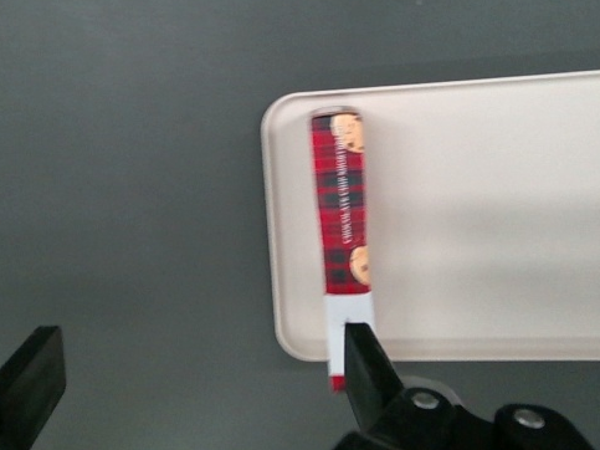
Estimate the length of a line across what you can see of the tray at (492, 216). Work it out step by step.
True size ≈ 25.6 cm
Opposite edges: (443, 83), (464, 359)
Size in the image = sqrt((464 - 443)^2 + (359 - 83)^2) = 277 px
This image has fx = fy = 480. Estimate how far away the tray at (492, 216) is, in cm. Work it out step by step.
Distance from the camera = focal length * true size / size in the image = 480 * 25.6 / 277 = 44.4 cm
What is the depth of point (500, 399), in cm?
45.1
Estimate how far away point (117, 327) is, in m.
0.495
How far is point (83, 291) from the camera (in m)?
0.493
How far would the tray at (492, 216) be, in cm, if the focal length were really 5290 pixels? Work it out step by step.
Distance from the camera = focal length * true size / size in the image = 5290 * 25.6 / 277 = 488.9 cm
